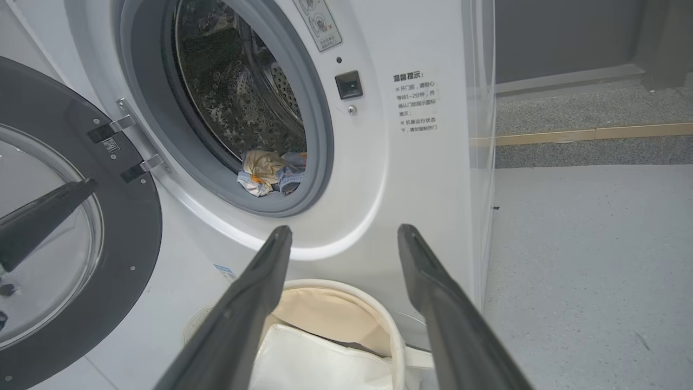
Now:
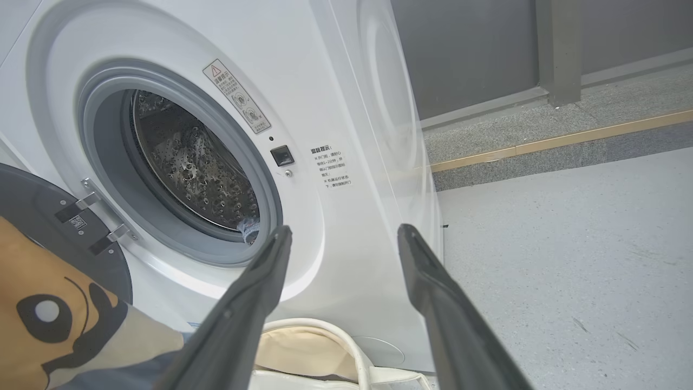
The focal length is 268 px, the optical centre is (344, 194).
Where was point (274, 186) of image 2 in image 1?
[330, 126]
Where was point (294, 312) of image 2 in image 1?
[326, 274]
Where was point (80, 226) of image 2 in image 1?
[113, 150]
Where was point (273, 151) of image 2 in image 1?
[337, 78]
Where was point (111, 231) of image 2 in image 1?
[145, 159]
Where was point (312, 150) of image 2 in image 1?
[394, 77]
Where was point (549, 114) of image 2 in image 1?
[642, 97]
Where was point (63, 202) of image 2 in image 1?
[96, 121]
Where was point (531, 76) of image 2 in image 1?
[626, 50]
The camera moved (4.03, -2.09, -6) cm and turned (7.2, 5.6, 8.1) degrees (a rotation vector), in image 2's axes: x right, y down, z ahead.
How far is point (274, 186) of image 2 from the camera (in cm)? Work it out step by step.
In image 1: (330, 126)
Lens distortion: small
With the camera's turn undone = (330, 126) rotated by (-7.2, -5.6, -8.1) degrees = (297, 165)
Parallax in x = 297 - 274 = 23 px
Pixels from centre = 297 - 344 = -47 px
Depth = (focal length × move right - pixels from centre × move ahead) / parallax = (268 × 4.03 - (-47) × (-6)) / 23 = (1080.04 - 282) / 23 = 798.04 / 23 = 34.7 cm
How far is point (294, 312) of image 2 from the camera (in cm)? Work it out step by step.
In image 1: (326, 274)
Lens distortion: small
With the camera's turn undone = (326, 274) rotated by (-7.2, -5.6, -8.1) degrees = (313, 317)
Parallax in x = 313 - 294 = 19 px
Pixels from centre = 313 - 344 = -31 px
Depth = (focal length × move right - pixels from centre × move ahead) / parallax = (268 × 4.03 - (-31) × (-6)) / 19 = (1080.04 - 186) / 19 = 894.04 / 19 = 47.1 cm
